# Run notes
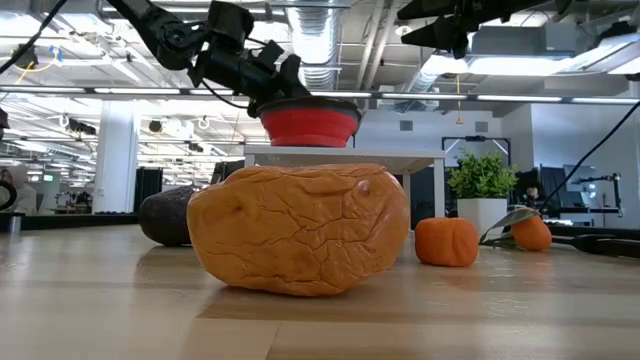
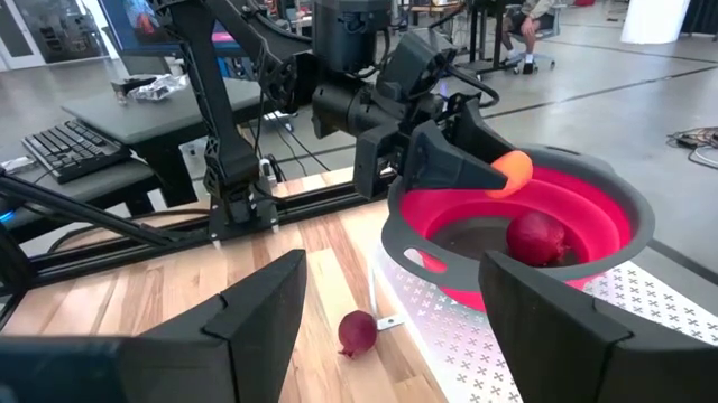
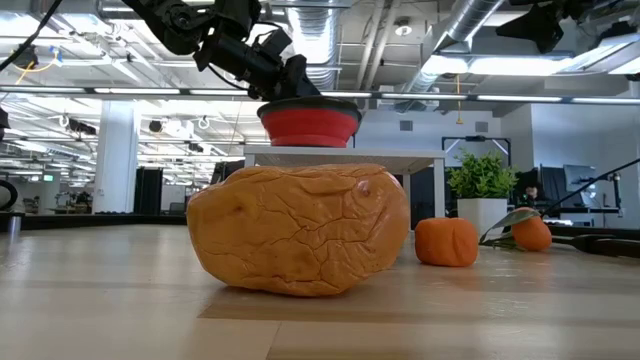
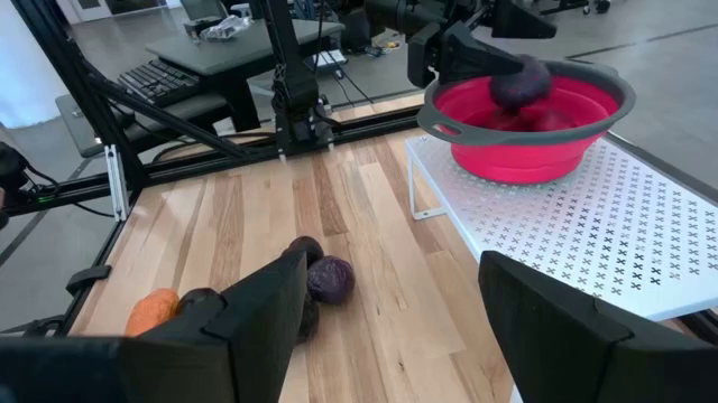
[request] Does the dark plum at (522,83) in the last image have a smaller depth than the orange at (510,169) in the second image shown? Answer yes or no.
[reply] no
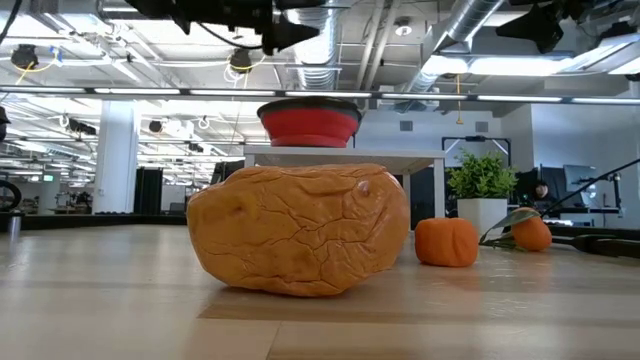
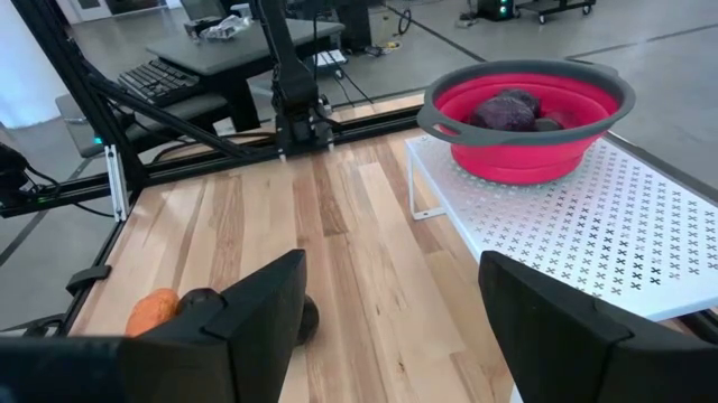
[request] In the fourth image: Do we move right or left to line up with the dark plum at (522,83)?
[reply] right
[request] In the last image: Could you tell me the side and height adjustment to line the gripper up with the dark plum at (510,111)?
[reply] right: 13.2 centimeters, up: 1.5 centimeters
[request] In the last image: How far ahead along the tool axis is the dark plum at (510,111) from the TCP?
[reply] approximately 25.8 centimeters
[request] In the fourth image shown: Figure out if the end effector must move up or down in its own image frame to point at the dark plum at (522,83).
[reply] up
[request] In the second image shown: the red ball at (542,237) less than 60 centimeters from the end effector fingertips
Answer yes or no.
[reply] yes
